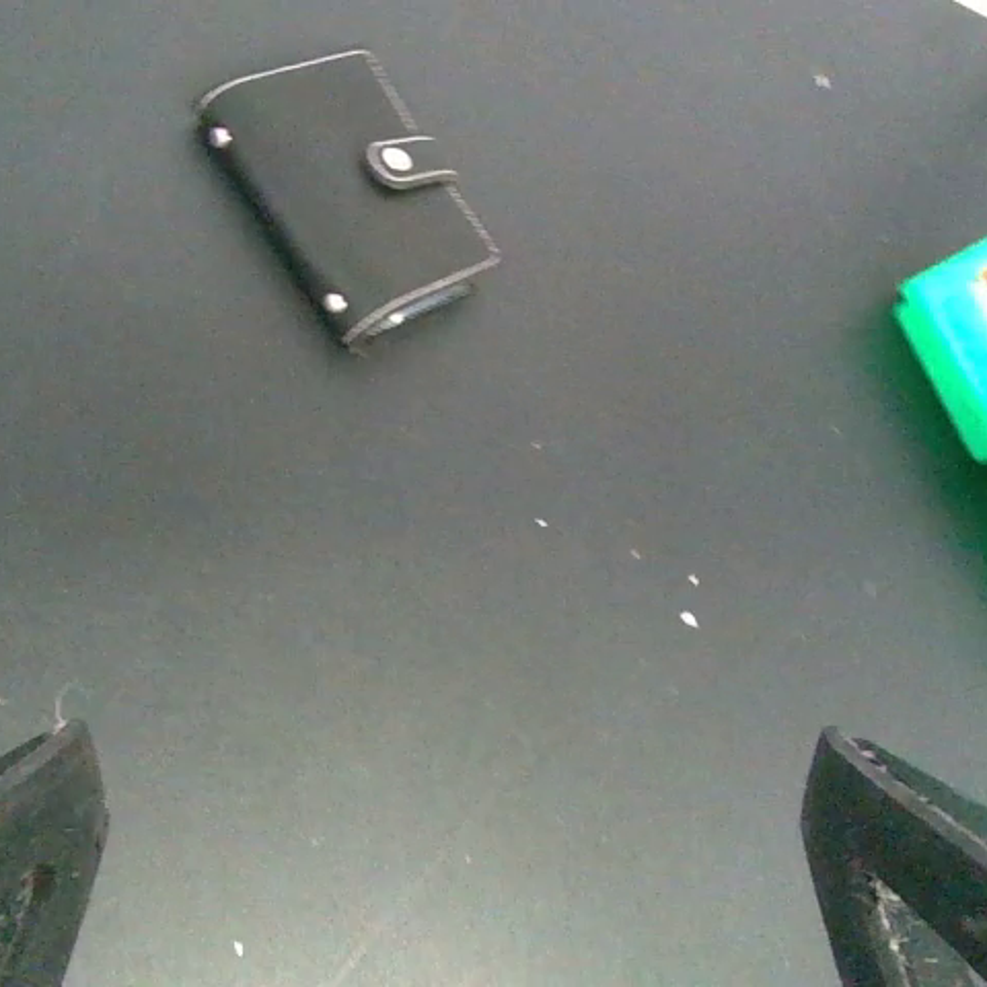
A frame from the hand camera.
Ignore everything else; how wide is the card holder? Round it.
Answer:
11 cm
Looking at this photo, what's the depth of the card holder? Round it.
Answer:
30 cm
